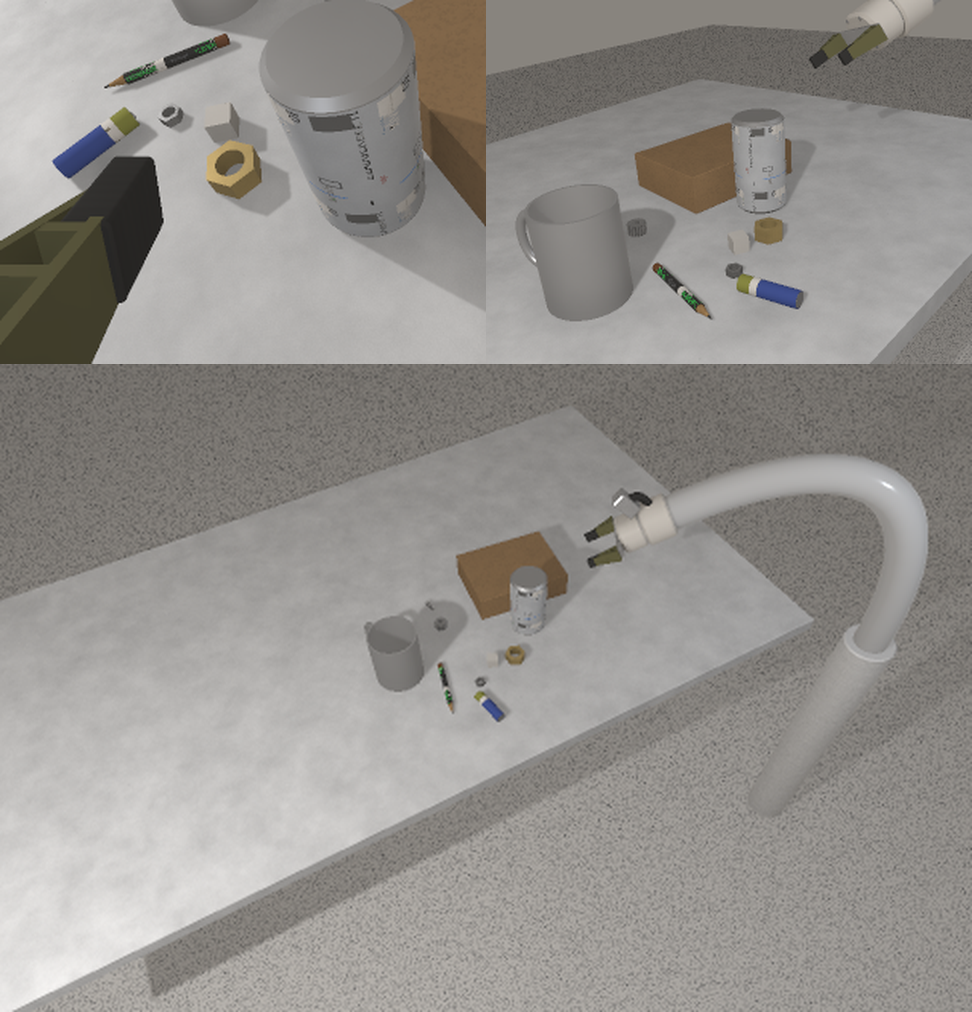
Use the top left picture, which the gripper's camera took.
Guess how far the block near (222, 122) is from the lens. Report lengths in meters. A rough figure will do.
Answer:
0.33
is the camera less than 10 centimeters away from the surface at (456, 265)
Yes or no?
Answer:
no
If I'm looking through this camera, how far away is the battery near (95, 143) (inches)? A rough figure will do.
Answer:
14
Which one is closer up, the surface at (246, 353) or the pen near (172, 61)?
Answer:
surface at (246, 353)
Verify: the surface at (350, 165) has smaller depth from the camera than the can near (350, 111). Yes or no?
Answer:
no
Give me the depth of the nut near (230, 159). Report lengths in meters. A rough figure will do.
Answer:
0.32
